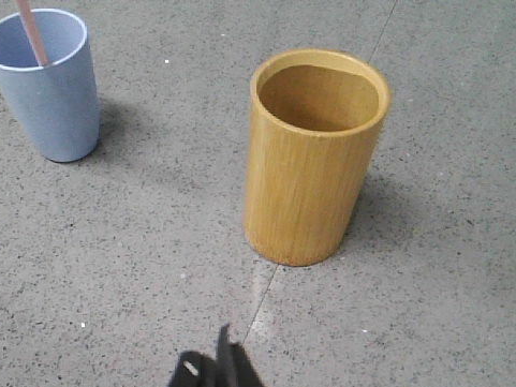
Estimate the actual length of the bamboo cylinder.
[a] 0.082 meters
[b] 0.147 meters
b
What's the bamboo cylinder's width?
[a] 0.020 meters
[b] 0.049 meters
[c] 0.076 meters
[d] 0.031 meters
c
Guess how far the bamboo cylinder is from the lens.
[a] 0.178 meters
[b] 0.357 meters
[c] 0.716 meters
[d] 0.089 meters
b
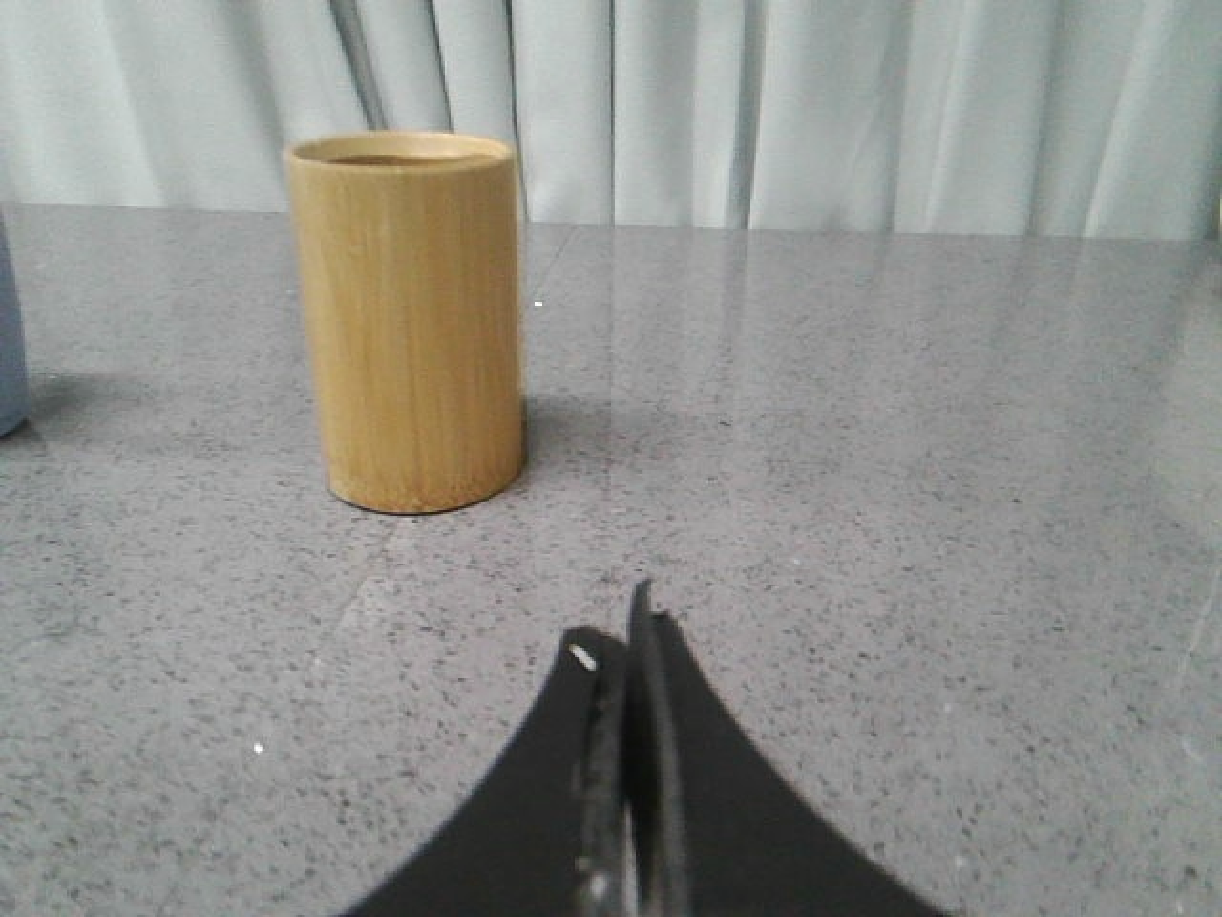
Guess how far the bamboo cylinder is from the lens.
[a] 1.284 meters
[b] 0.499 meters
[c] 0.311 meters
[d] 0.800 meters
c
